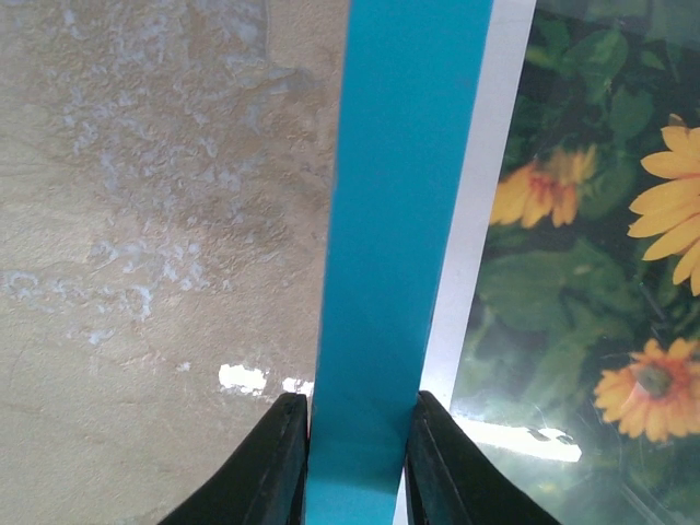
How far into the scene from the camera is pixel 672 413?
0.153 metres

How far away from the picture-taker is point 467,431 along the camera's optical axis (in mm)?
152

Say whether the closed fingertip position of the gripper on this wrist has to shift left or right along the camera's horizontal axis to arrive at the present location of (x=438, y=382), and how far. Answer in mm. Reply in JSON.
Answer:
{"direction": "right", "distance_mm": 28}

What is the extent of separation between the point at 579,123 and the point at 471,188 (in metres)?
0.036

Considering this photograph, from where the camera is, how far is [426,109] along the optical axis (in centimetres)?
6.7

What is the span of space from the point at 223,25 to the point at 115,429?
139mm

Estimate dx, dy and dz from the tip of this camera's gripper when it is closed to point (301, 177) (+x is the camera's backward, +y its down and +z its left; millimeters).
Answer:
(-36, -60, 17)

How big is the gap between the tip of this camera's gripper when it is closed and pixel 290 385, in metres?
0.058

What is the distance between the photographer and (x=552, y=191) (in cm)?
13.0

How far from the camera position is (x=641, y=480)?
0.160 meters

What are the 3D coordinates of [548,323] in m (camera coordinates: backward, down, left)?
(-0.143, 0.020, -0.066)

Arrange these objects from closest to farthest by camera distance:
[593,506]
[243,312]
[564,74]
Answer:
[564,74]
[243,312]
[593,506]

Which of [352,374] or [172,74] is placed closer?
[352,374]

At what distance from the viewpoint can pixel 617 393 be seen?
150 millimetres

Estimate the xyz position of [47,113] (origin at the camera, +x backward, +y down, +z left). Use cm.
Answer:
(-12.6, -4.5, 9.0)

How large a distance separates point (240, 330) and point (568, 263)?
10.9 centimetres

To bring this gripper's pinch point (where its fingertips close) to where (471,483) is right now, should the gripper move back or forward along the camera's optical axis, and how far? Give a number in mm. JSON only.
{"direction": "back", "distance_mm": 40}

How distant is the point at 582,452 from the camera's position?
0.155 metres

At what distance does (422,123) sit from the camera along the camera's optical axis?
0.068 m

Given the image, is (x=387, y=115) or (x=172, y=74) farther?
(x=172, y=74)

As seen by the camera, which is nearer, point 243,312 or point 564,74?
point 564,74

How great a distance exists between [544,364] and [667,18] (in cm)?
11.0

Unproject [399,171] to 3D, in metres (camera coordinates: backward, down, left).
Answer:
(-0.070, -0.015, -0.008)

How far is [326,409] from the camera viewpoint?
8.4cm

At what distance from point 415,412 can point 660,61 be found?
122mm

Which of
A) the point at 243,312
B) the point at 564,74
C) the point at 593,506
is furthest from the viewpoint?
the point at 593,506

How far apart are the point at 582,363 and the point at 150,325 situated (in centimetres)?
14.8
